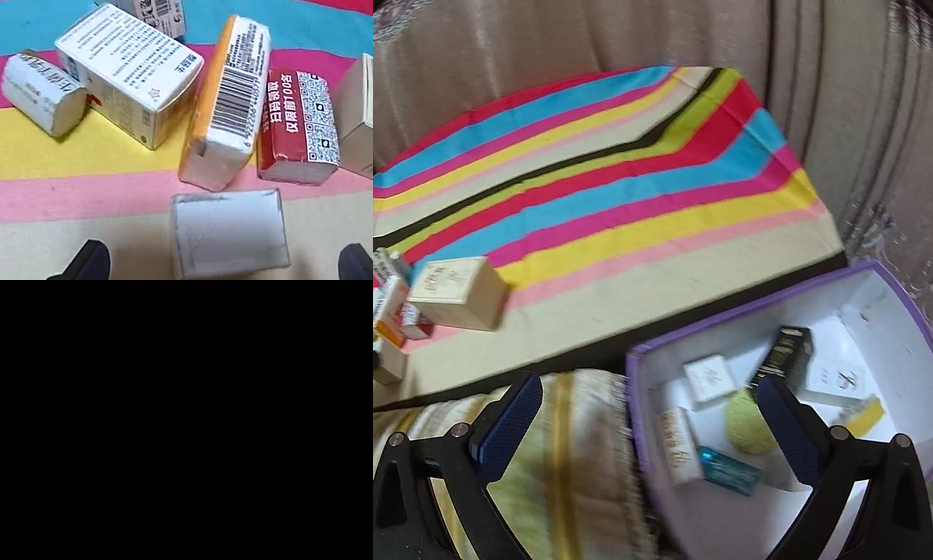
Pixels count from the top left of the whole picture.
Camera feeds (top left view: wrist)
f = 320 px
Q: Does the plain white box seen at x=227, y=234 fit in 3 cm of space side to side?
A: No
Q: Find the depth of the small roll-shaped pack seen at x=41, y=91. (Unit: cm)
A: In camera coordinates, the small roll-shaped pack seen at x=41, y=91 has a depth of 12.6 cm.
Q: which of the white printed box seen at x=130, y=74 and the red box seen at x=298, y=122 does the camera see from farther away
A: Of the two, the white printed box seen at x=130, y=74 and the red box seen at x=298, y=122, the farther is the red box.
Q: Camera distance of the orange-edged box seen at x=227, y=102 in cm?
A: The distance between the lens and the orange-edged box seen at x=227, y=102 is 12.1 cm.
Q: what is distance of the plain white box seen at x=227, y=234 to the camera
(Unit: cm)
A: The z-distance from the camera to the plain white box seen at x=227, y=234 is 11.3 cm.
